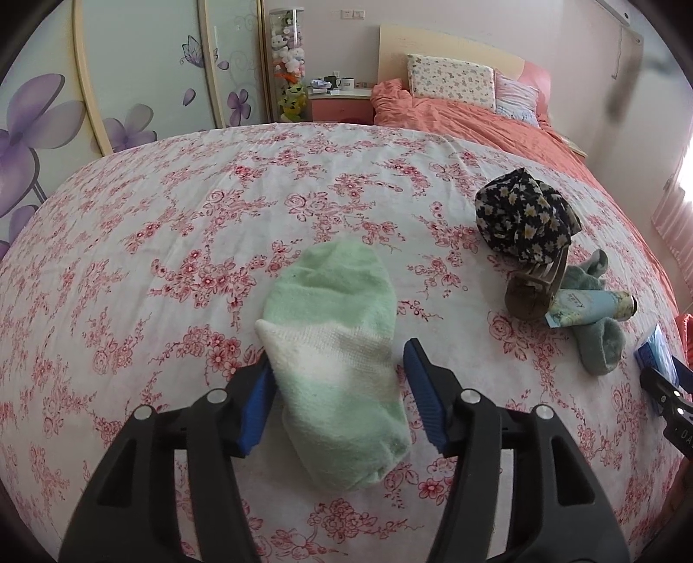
**Question:** How far does the spot at pixel (328, 250) lie from the point of view of this shot? (in centimetres) Format: JSON
**Answer:** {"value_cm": 15.2}

**Question:** How far does the spot at pixel (459, 400) lie from the point of view of this shot? (in centimetres) Format: JSON
**Answer:** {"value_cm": 7.2}

**Question:** How far does the spot at pixel (356, 58) lie from the point of view of this shot? (in centimetres) Format: JSON
**Answer:** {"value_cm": 144.9}

